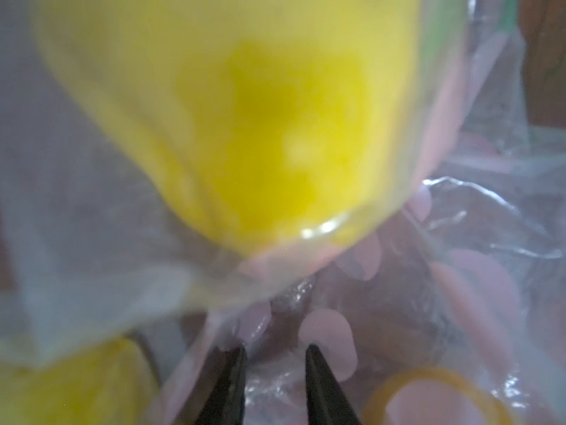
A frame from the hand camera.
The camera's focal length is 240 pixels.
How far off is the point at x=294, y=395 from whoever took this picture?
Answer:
10.0 cm
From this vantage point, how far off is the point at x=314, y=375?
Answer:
7.3 cm
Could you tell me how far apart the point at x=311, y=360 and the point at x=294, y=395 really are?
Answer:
3.3 cm
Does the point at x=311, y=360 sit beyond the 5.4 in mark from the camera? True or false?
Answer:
false
